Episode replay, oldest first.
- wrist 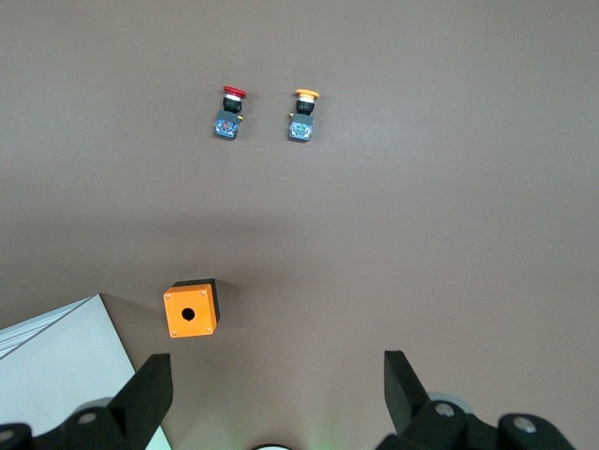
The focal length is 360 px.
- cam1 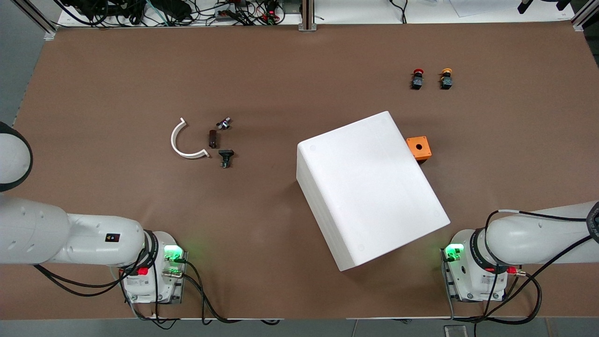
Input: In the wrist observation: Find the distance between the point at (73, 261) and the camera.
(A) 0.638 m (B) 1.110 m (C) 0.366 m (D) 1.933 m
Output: (A)
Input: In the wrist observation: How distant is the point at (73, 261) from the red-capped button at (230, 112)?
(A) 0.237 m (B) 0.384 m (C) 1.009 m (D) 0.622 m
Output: (B)
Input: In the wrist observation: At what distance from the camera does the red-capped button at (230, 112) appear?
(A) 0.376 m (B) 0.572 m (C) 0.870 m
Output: (B)
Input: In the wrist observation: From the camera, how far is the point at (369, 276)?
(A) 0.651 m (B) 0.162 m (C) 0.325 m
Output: (A)
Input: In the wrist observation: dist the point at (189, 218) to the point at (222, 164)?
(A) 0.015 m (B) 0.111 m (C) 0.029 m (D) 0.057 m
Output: (B)
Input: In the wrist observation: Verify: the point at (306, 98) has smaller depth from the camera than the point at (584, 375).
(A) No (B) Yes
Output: (B)
